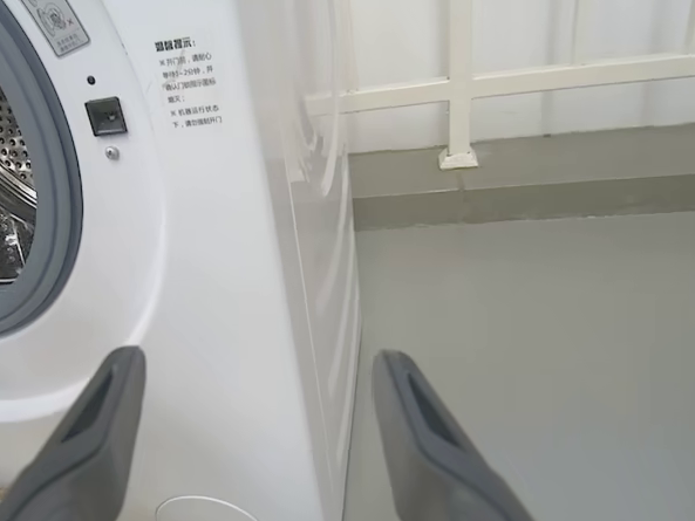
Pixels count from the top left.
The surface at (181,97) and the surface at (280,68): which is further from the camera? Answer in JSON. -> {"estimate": "surface at (280,68)"}
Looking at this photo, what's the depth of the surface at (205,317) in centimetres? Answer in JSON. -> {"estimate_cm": 38.0}
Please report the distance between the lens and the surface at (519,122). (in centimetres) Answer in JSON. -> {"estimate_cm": 120.5}
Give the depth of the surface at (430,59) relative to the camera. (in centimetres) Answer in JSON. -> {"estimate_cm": 109.5}
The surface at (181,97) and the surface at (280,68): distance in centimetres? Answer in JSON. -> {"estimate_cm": 7.7}
